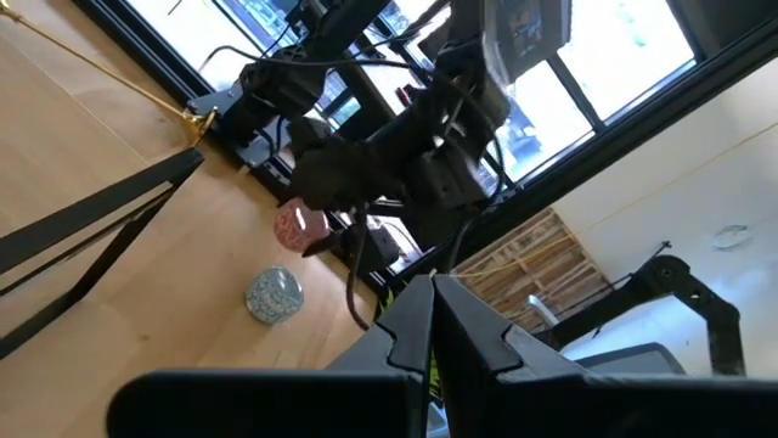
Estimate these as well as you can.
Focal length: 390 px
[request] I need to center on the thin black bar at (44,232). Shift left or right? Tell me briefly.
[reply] Hmm, left.
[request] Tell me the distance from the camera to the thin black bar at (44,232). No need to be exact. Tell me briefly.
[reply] Somewhere near 15 cm.
